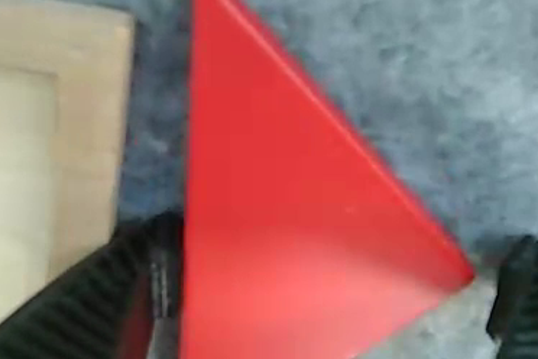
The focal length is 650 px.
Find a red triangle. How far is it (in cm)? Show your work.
Pixel: (314, 255)
Endpoints: (185, 210), (434, 220)
Size in the image = √((434 - 185)² + (220 - 210)²) = 249 px
Actual size ≈ 4.2 cm
Distance from the camera = focal length × actual size / size in the image = 650 × 4.2 / 249 = 11.0 cm
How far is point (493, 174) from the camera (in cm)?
11.1
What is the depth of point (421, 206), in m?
0.111
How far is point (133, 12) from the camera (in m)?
0.103
